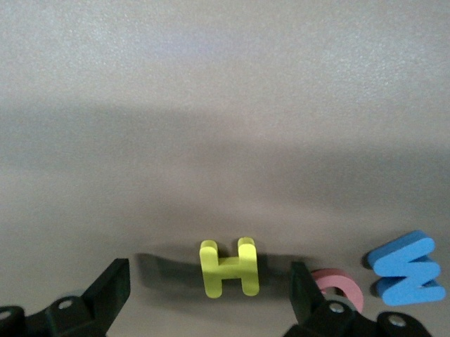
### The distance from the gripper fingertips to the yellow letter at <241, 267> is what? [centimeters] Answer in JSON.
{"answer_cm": 3.0}

